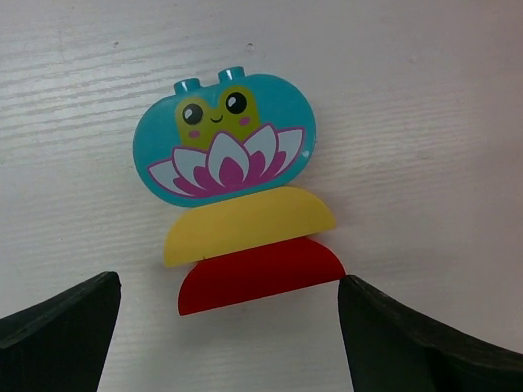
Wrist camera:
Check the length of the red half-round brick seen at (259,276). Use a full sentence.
Physically, the red half-round brick seen at (259,276) is about 5.7 cm in length.

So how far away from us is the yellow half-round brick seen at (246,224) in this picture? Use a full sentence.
The camera is separated from the yellow half-round brick seen at (246,224) by 13.6 cm.

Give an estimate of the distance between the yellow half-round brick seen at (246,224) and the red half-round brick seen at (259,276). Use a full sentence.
The Euclidean distance from the yellow half-round brick seen at (246,224) to the red half-round brick seen at (259,276) measures 2.0 cm.

